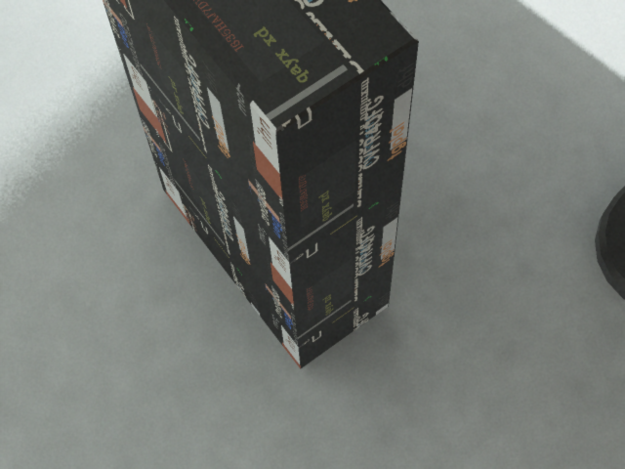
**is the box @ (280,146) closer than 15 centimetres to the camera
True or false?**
False.

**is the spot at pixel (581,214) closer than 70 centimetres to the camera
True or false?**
True.

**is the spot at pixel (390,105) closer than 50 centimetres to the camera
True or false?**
True.

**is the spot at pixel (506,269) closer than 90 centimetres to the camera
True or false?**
True.

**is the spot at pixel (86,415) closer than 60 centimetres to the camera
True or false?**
True.

